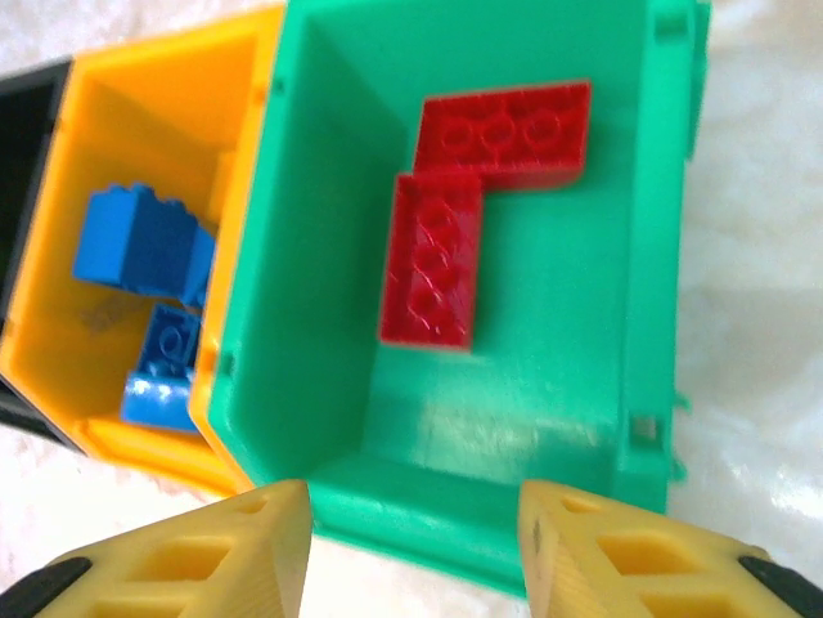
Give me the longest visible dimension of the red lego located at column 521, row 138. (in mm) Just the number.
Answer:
62
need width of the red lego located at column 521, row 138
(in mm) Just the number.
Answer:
35
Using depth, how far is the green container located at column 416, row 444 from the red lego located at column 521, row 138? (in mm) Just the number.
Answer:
122
